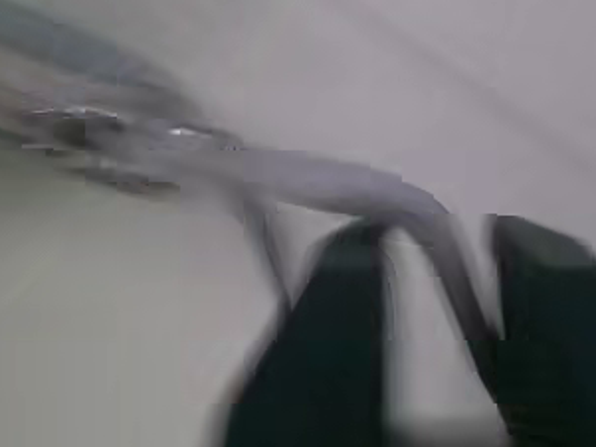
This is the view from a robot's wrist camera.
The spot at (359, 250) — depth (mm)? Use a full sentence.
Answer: From where the picture was taken, the spot at (359, 250) is about 85mm away.
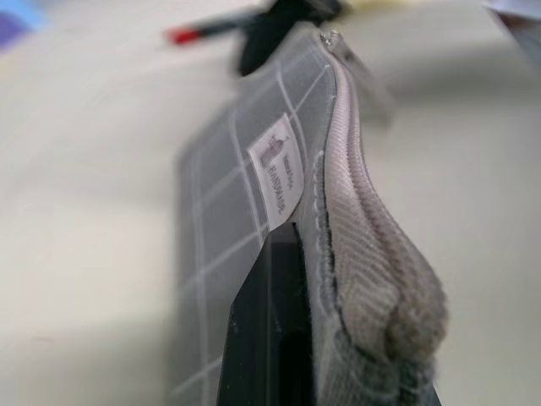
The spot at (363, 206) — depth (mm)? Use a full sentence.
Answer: From where the picture was taken, the spot at (363, 206) is about 65mm away.
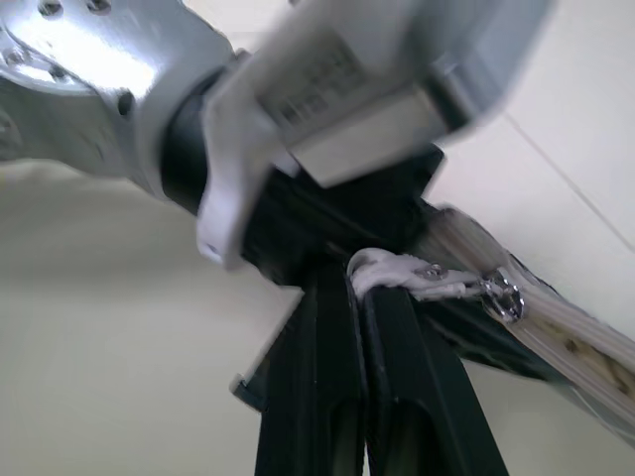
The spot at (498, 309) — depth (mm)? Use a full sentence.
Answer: From where the picture was taken, the spot at (498, 309) is about 84mm away.
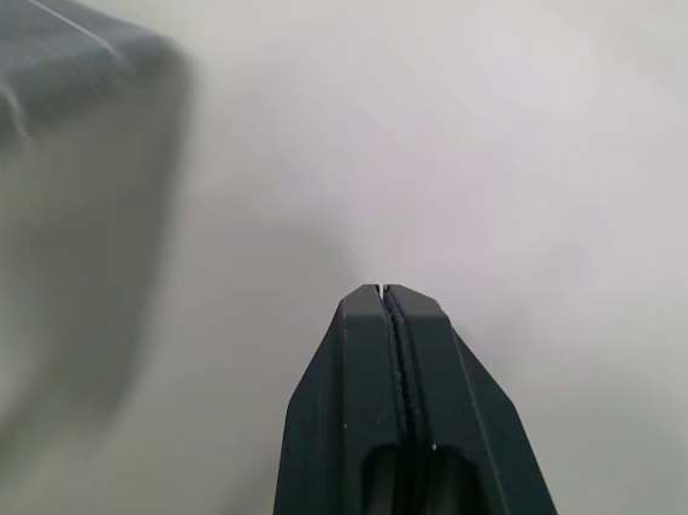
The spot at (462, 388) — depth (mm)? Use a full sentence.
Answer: From where the picture was taken, the spot at (462, 388) is about 64mm away.
